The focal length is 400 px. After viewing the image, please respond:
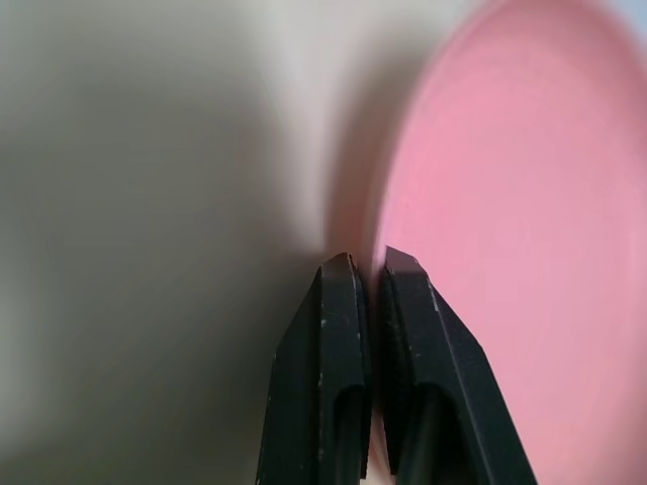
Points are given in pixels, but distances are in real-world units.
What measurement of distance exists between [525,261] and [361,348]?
0.10 metres

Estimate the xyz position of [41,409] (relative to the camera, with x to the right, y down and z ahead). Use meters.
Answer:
(-0.050, 0.031, 0.071)

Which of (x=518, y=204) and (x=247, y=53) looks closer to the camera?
(x=247, y=53)

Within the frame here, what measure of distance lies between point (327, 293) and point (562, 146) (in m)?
0.13

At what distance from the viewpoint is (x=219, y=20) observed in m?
0.09

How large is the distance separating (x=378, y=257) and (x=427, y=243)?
0.03 m

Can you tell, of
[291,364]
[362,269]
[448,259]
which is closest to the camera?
[291,364]

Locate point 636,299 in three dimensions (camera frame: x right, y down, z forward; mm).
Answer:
(139, 25, 172)

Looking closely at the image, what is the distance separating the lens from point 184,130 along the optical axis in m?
0.09

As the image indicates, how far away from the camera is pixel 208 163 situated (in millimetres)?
89

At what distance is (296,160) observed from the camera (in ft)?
0.33

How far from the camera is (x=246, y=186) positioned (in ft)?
0.30

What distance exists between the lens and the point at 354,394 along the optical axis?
0.06 meters

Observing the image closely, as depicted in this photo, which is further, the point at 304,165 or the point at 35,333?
the point at 304,165

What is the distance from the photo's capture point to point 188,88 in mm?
86

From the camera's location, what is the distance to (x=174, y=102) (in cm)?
8.5

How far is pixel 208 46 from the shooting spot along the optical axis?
8.9 cm

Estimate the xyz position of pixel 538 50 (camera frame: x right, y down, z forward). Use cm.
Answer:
(7.5, -6.5, 13.3)

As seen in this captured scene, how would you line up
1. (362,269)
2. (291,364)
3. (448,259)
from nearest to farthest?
(291,364) → (362,269) → (448,259)

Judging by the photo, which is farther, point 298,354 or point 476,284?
point 476,284

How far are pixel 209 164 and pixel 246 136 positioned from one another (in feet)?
0.04

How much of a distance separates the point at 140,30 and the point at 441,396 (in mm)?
89
